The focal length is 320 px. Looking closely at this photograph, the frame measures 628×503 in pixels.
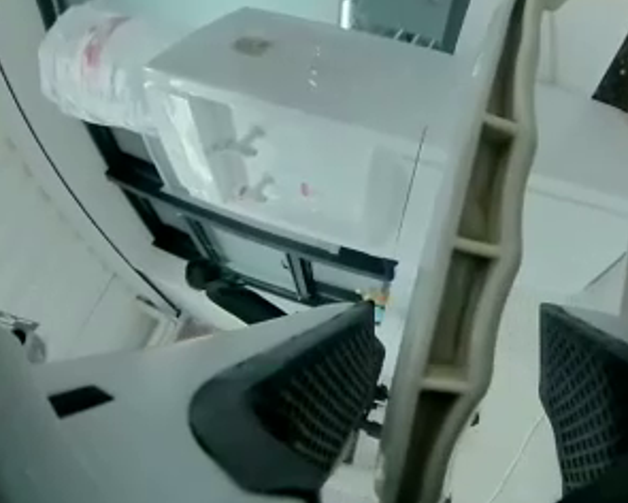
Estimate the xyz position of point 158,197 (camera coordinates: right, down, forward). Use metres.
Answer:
(-1.042, -0.307, 2.239)

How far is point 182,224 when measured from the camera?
2926 millimetres

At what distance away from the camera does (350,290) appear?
256.7cm

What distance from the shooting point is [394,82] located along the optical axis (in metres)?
0.432

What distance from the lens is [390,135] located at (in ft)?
1.206

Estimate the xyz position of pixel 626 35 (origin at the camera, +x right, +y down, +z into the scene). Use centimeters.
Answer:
(48.3, -33.3, 26.5)

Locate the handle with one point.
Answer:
(477, 188)

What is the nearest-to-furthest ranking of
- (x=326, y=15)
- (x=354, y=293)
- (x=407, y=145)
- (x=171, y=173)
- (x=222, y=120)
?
(x=407, y=145), (x=222, y=120), (x=326, y=15), (x=171, y=173), (x=354, y=293)

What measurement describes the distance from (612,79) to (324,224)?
23.96 inches

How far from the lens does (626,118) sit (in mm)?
360

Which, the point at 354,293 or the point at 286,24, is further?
the point at 354,293

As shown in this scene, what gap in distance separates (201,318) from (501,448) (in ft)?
11.424

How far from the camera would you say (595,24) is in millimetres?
286

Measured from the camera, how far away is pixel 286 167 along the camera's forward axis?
0.535m

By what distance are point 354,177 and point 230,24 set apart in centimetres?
37.9

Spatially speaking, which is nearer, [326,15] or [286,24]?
[286,24]

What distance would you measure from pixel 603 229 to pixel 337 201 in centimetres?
43.1

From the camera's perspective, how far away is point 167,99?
1.586 feet
